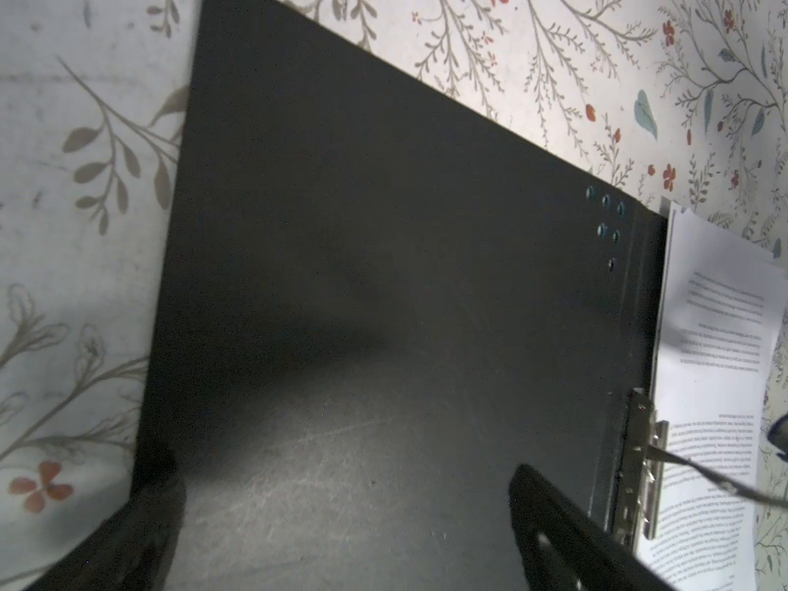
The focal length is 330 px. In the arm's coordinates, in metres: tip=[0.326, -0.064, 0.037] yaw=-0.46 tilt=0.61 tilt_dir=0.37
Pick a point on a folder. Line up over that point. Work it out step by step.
Folder: at (359, 307)
Going straight down, the gripper lands at: (313, 449)
Gap right in the picture ≈ 0.018 m
Gap up in the picture ≈ 0.047 m
Picture right, in the arm's axes = (cos(yaw), sin(yaw)) = (cos(-0.46), sin(-0.46)) = (0.896, -0.444)
Picture up, in the arm's axes = (-sin(yaw), cos(yaw)) = (0.444, 0.896)
Move = gap right * picture right + gap up * picture up = 0.018 * (0.896, -0.444) + 0.047 * (0.444, 0.896) = (0.037, 0.034) m
Target = tip + move = (0.326, -0.064) + (0.037, 0.034) = (0.363, -0.030) m
Length of the move = sqrt(0.037^2 + 0.034^2) = 0.050 m
Already lined up (within 0.02 m)? 0.050 >= 0.02, so no
